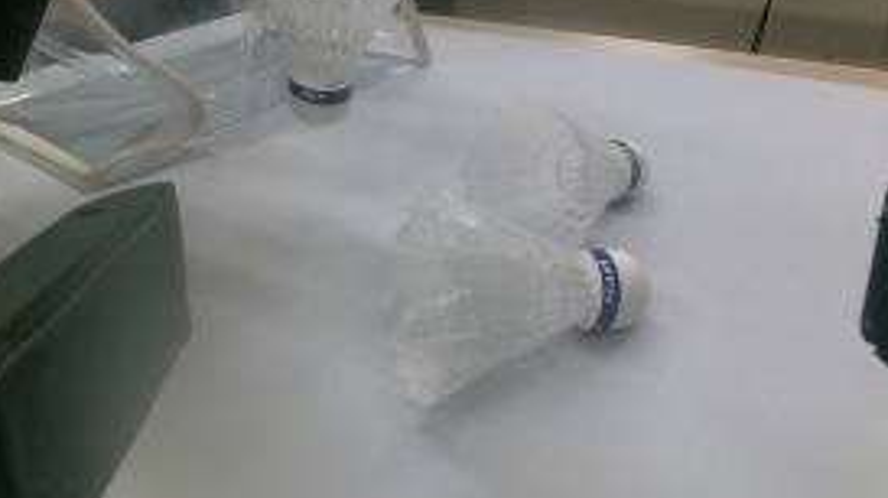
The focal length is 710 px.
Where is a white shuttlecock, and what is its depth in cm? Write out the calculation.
Location: (499, 288)
Endpoints: (476, 207), (532, 349)
Size in the image = sqrt((532 - 476)^2 + (349 - 207)^2) = 153 px
Physical size: about 4.3 cm
Depth = focal length * physical size / size in the image = 710 * 4.3 / 153 = 20.0 cm
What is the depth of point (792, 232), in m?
0.27
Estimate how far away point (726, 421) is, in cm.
19.0
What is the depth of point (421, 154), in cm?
36.6
